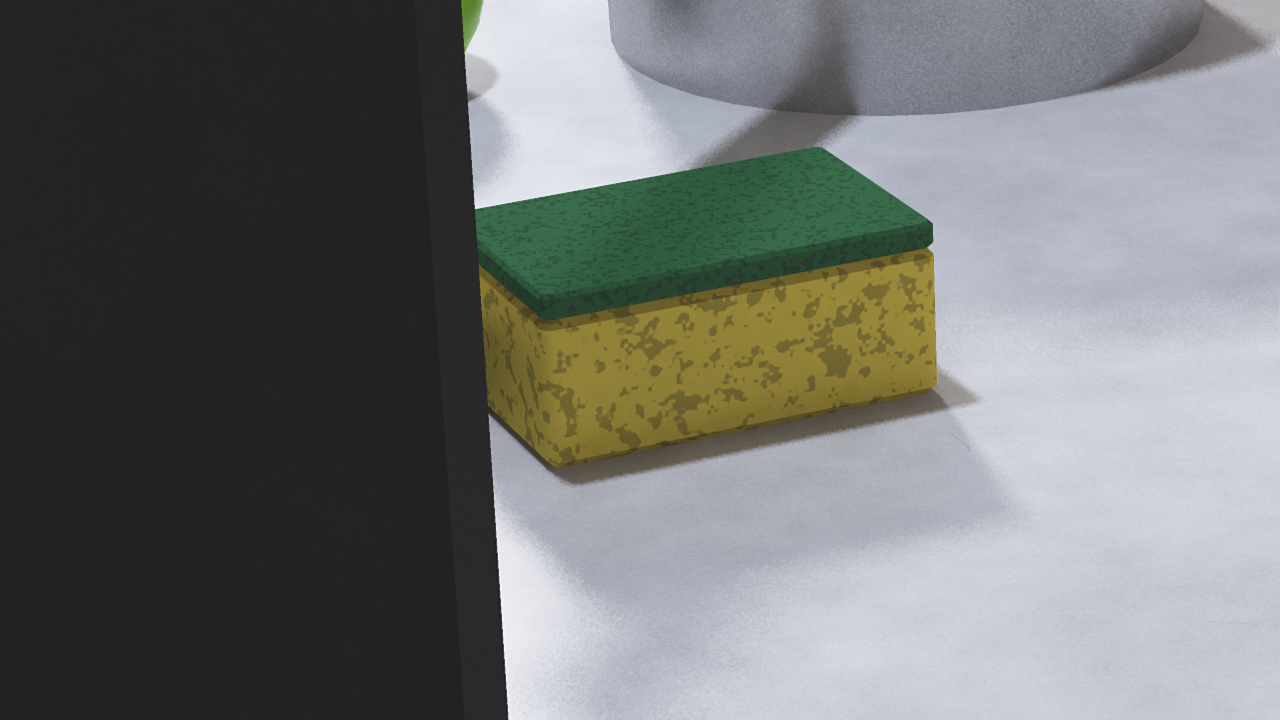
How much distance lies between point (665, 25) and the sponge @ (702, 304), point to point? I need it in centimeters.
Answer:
24.9 cm
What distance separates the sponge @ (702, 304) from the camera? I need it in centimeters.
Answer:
97.3 cm
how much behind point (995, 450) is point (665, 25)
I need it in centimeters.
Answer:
23.7 cm
